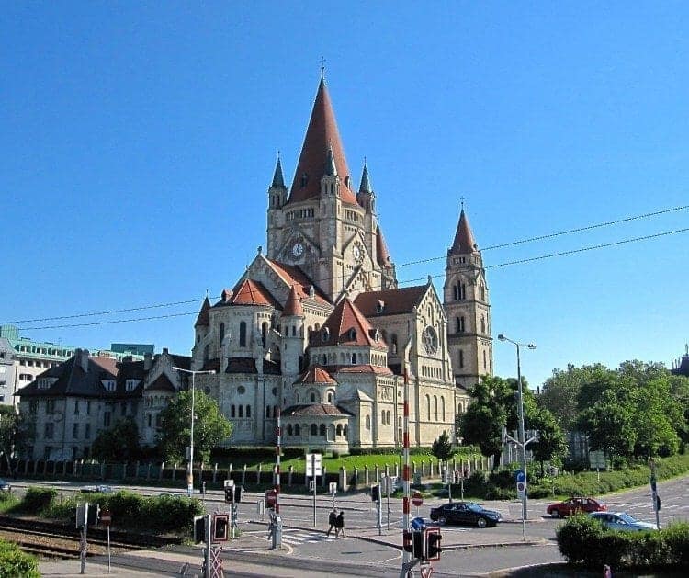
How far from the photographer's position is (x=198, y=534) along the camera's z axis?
67.4 ft

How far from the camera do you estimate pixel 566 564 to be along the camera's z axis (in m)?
26.9

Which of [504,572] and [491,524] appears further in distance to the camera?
[491,524]

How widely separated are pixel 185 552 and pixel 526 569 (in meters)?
14.1

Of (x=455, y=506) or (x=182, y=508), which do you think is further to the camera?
(x=455, y=506)

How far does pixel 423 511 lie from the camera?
165 feet

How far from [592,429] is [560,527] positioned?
52.4 m

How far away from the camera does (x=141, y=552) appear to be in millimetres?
31391

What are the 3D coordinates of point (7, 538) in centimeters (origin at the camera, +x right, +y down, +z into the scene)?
(-1529, 1135, 3406)

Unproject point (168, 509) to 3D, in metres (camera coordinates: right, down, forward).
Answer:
(-8.31, 10.42, 35.44)

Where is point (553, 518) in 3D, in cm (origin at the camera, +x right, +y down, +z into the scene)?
(1273, 1399, 4569)

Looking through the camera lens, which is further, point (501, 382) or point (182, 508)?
point (501, 382)

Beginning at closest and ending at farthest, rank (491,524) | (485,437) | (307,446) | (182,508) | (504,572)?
(504,572) → (182,508) → (491,524) → (485,437) → (307,446)

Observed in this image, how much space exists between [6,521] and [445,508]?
24.0 meters

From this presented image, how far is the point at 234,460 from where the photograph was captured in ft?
257

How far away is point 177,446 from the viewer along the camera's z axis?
233ft

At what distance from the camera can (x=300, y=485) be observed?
65.6 meters

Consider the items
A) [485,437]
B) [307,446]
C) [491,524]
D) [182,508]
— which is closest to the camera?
[182,508]

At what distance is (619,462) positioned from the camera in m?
75.6

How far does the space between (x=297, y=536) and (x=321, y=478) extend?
2646 centimetres

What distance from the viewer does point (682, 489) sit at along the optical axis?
6800 cm

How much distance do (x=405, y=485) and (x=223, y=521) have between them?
22.9 feet

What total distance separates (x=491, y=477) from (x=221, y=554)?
116ft
